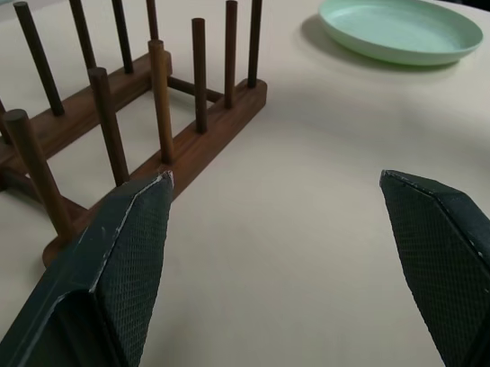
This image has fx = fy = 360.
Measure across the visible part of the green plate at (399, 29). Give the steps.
Physical size ≈ 18.6 cm
Edge pixels: (318, 9), (475, 48)
Size in the image = sqrt((475 - 318)^2 + (48 - 9)^2) = 162 px
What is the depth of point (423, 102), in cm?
32.5
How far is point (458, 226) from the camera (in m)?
0.07
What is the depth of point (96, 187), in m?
0.23
